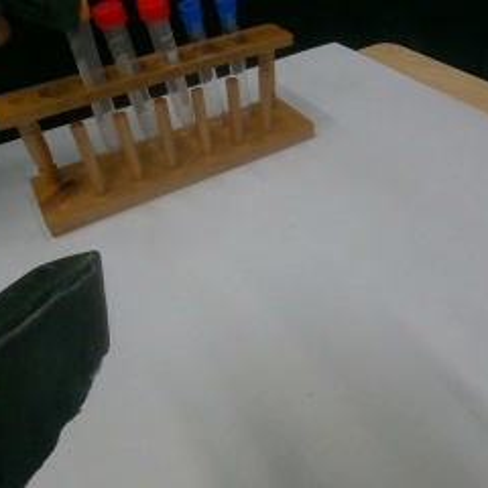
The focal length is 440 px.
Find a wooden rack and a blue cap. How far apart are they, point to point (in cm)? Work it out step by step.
Wooden rack: at (110, 181), depth ≈ 35.2 cm
Blue cap: at (194, 25), depth ≈ 33.4 cm
Offset across the image ≈ 13.6 cm
Depth offset = 35.2 - 33.4 = 1.8 cm
Total distance = sqrt(offset across the image^2 + depth offset^2) = sqrt(13.6^2 + 1.8^2) = 13.7 cm
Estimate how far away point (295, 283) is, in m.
0.288
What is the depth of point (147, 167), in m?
0.364
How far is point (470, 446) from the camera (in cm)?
21.0
